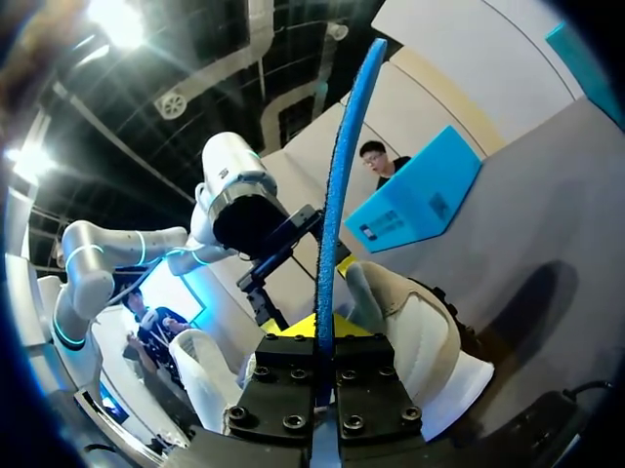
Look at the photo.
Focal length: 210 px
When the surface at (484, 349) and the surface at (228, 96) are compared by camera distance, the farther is the surface at (228, 96).
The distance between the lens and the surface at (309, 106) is 4.62 metres.
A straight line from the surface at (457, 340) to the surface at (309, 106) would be 5.81 metres long.
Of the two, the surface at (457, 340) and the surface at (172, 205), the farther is the surface at (172, 205).
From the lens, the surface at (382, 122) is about 1.79 metres away.
